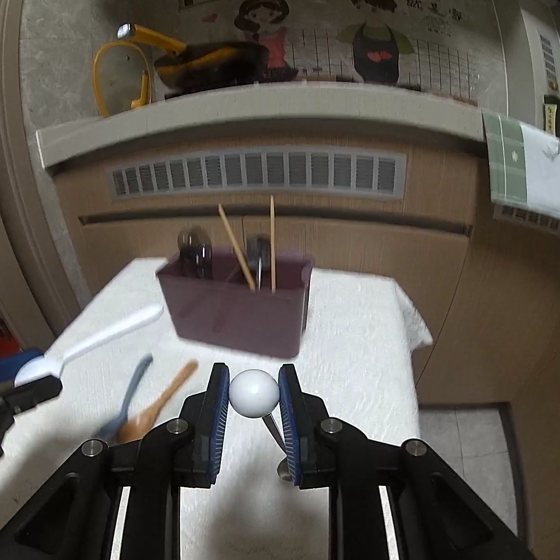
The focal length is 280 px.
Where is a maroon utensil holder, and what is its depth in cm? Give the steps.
Location: (220, 312)
Endpoints: (225, 347), (236, 258)
Apparent span = sqrt((236 - 225)^2 + (347 - 258)^2) = 90 px
Physical span ≈ 11.9 cm
Distance from the camera = focal length * physical span / apparent span = 280 * 11.9 / 90 = 37.0 cm
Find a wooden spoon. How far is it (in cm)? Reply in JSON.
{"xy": [140, 424], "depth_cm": 27.5}
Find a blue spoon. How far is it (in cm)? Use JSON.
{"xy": [107, 432], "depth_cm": 26.9}
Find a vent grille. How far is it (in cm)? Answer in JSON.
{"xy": [370, 173], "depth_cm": 40.7}
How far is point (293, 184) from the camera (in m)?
0.45
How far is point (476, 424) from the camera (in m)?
0.67
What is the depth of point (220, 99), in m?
0.37
